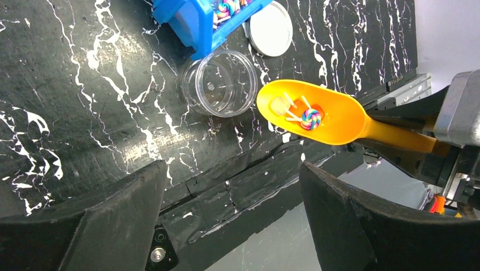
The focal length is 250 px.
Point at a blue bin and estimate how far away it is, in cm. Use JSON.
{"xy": [187, 14], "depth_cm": 25.1}
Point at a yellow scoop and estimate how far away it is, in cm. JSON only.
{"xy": [347, 125], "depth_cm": 27.6}
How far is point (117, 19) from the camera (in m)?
0.284
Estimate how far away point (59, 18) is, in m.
0.256
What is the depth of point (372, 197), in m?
0.091
